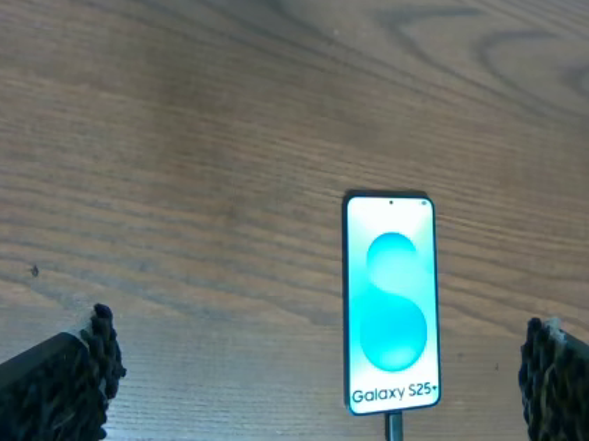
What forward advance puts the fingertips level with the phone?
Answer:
19.6 cm
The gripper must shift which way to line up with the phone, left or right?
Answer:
right
